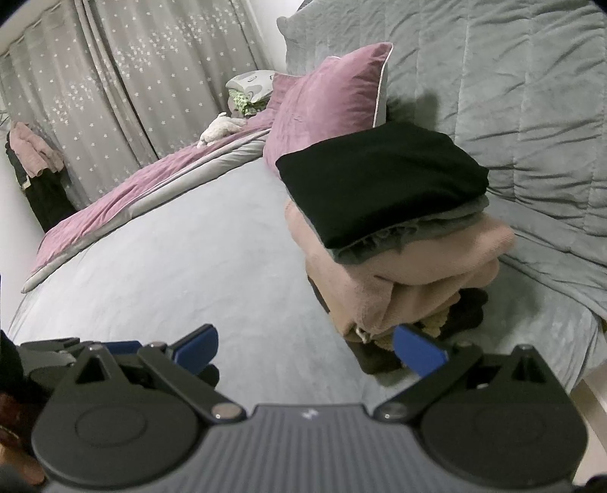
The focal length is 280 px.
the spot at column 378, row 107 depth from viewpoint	45.7 centimeters.
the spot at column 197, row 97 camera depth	205.6 centimeters.
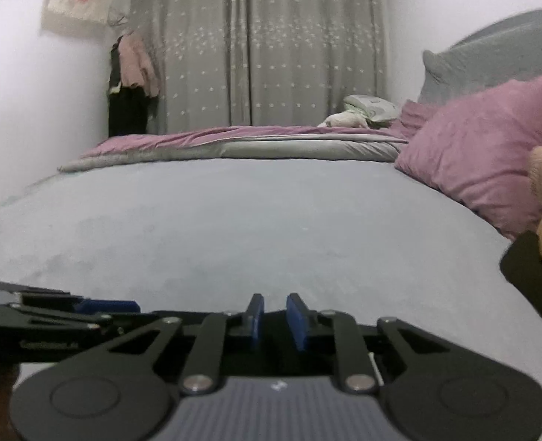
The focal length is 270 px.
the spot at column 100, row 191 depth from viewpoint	72.0 centimeters.
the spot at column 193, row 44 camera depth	217.4 centimeters.
